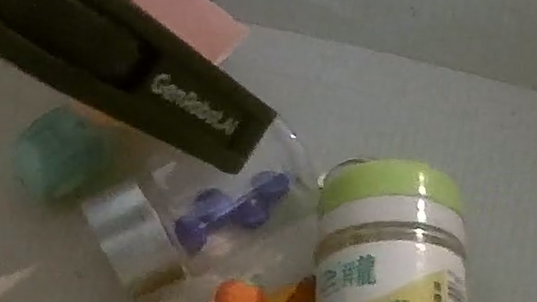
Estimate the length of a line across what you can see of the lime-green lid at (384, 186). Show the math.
True size ≈ 4.0 cm
Endpoints: (322, 187), (457, 186)
Apparent size = √((457 − 322)² + (187 − 186)²) = 135 px
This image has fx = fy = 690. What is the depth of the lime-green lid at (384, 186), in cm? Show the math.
Distance from the camera = focal length × true size / apparent size = 690 × 4.0 / 135 = 20.4 cm
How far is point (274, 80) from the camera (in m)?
0.266
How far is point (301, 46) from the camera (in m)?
0.273
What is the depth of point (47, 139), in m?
0.239
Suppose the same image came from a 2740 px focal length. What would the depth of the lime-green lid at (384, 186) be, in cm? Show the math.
Distance from the camera = focal length × true size / apparent size = 2740 × 4.0 / 135 = 81.2 cm
